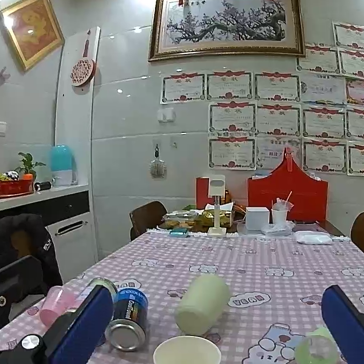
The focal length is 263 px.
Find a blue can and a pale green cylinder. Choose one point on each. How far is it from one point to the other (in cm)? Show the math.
Blue can: pixel (128, 319), depth: about 35.7 cm
Pale green cylinder: pixel (202, 304), depth: about 41.1 cm
Gap in the image plane: about 11.0 cm
Depth gap = 41.1 - 35.7 = 5.4 cm
Total distance = sqrt(gap in the image plane^2 + depth gap^2) = sqrt(11.0^2 + 5.4^2) = 12.3 cm
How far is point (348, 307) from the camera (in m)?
0.089
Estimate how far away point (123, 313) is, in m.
0.368
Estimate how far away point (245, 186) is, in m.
1.521
